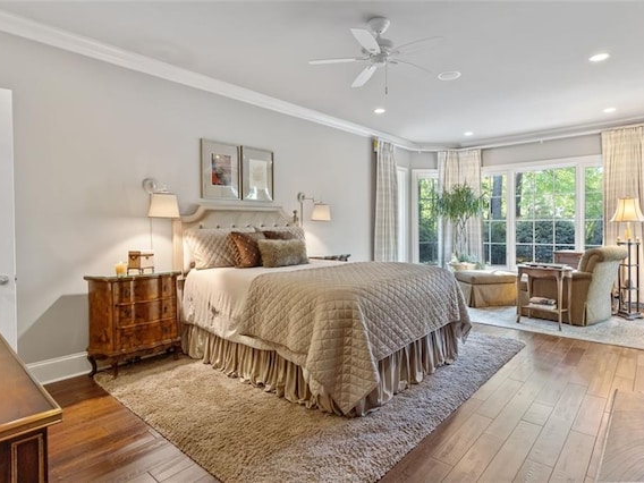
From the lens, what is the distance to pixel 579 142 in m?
5.89

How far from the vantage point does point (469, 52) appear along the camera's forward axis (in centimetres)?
330

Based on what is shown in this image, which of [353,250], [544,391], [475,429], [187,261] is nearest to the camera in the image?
[475,429]

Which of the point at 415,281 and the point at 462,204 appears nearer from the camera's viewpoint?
the point at 415,281

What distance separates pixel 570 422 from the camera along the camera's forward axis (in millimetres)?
2287

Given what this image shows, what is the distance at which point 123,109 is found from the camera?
3.43m

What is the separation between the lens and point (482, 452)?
79.3 inches

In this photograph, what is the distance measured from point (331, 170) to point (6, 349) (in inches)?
185

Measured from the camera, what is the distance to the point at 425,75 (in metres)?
3.83

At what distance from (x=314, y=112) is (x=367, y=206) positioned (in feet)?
5.98

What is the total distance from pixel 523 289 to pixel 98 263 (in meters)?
4.89

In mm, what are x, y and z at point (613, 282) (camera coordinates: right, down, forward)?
(3908, 555, 4917)

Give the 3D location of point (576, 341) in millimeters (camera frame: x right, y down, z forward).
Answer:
(2659, 1048, 3849)

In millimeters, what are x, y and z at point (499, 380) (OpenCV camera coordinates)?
(1406, 1099, 2938)

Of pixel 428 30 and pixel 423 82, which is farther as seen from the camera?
pixel 423 82

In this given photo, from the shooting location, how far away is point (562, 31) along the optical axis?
2.93 meters

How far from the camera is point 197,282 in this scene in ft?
11.5

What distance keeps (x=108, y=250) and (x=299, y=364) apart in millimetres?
2081

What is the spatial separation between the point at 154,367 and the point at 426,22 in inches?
141

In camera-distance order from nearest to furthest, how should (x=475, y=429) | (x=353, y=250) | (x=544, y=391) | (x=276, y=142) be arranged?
(x=475, y=429)
(x=544, y=391)
(x=276, y=142)
(x=353, y=250)

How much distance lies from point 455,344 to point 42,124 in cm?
389

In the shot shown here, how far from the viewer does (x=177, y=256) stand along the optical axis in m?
3.79

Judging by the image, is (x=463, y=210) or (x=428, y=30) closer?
(x=428, y=30)
